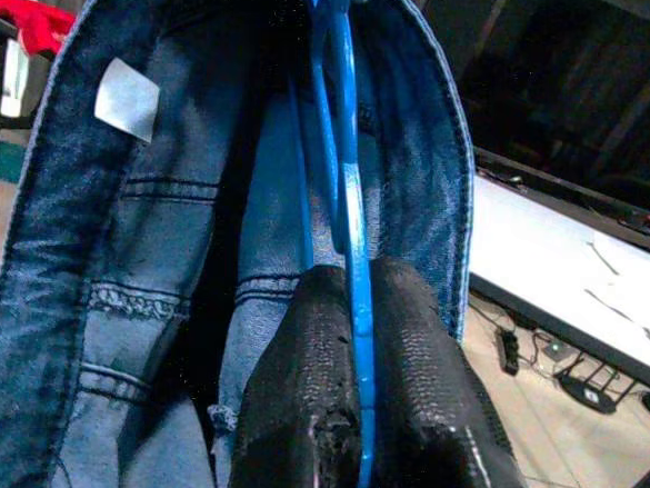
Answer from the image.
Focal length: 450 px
### Please compute the straight-line distance between pixel 245,75 and pixel 255,244. Measure in cm. A rough figure will do. Answer in JSON.
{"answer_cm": 7}

### depth of pixel 642,260 relative to pixel 120,252, how much more
Measure in cm. A rough figure will do. Answer in JSON.
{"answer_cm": 81}

### Find the distance between pixel 338,298 and pixel 201,82. Measure in cm. A rough figure will do. Answer in JSON.
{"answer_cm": 13}

### I want to know how far pixel 338,298 is from the camera. Measure in cm. A rough figure will do. Answer in JSON.
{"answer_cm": 8}

### What's the camera's distance to pixel 255,244, in cm? A rough figure will do. Answer in JSON.
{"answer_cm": 18}

### So how far away from us is pixel 201,82 in this picture, in cm? A rough figure will do. Answer in JSON.
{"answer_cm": 17}

### Tell me the distance from the viewpoint to pixel 245,75. Measure in cm. A rough figure will do. Answer in JSON.
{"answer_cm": 17}

